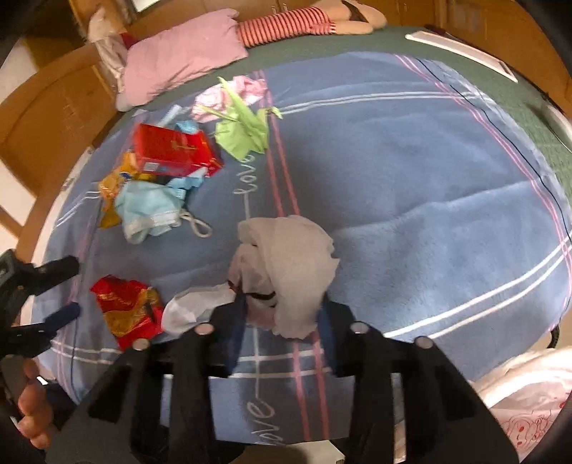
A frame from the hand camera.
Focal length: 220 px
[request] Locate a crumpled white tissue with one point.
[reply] 293,257
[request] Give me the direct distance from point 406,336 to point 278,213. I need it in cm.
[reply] About 14.5 cm
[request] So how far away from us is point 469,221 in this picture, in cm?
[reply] About 14.5 cm
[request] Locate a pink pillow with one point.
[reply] 178,60
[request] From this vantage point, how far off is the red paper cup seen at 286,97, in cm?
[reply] Not in frame
